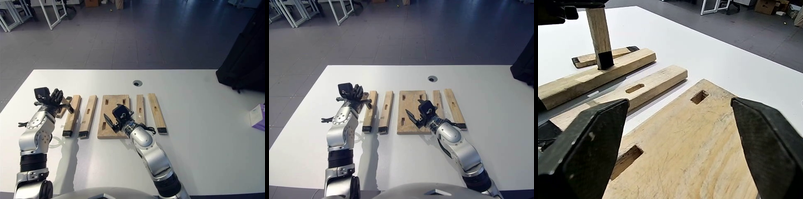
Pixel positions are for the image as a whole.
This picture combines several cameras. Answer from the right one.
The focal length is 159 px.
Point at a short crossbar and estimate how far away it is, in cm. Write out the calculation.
Pixel: (598, 27)
Opposite edges: (594, 8), (606, 68)
Apparent span = √((606 − 594)² + (68 − 8)²) = 61 px
Actual span ≈ 9.1 cm
Depth = focal length × actual span ÷ apparent span = 159 × 9.1 ÷ 61 = 23.7 cm
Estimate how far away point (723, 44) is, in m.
0.486
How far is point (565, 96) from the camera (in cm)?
22.8
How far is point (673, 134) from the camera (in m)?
0.186
